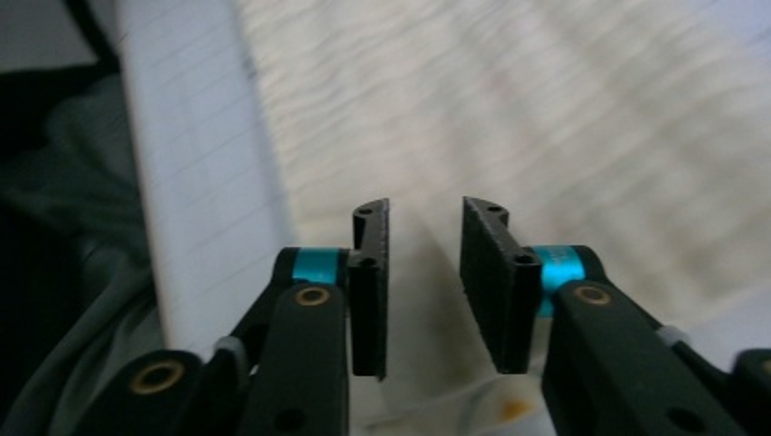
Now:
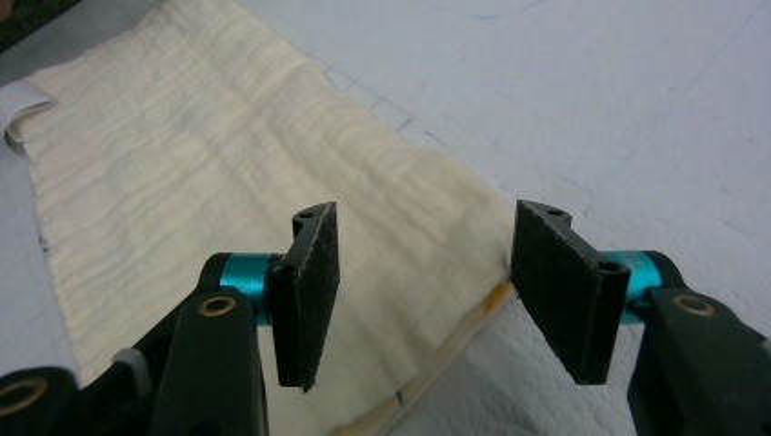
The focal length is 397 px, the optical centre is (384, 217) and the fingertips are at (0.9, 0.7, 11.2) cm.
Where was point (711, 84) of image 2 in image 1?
out of view
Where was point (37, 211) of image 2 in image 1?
[244, 31]
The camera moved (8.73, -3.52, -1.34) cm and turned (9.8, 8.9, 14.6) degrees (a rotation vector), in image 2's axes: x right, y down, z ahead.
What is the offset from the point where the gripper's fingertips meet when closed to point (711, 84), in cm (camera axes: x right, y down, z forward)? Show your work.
In image 1: out of view, so can't triangulate
Depth ≈ 13.6 cm
Right of the camera = (x − centre x) × depth ÷ focal length = (711 − 384) × 13.6 ÷ 397 = 11.2 cm
Down from the camera = (y − centre y) × depth ÷ focal length = (84 − 217) × 13.6 ÷ 397 = -4.6 cm
From the fingertips = (right, down, depth) − fingertips = (11.2, -4.6, 13.6) − (0.9, 0.7, 11.2) = (10.3, -5.3, 2.4) cm
Is that point where the fingertips would close? no
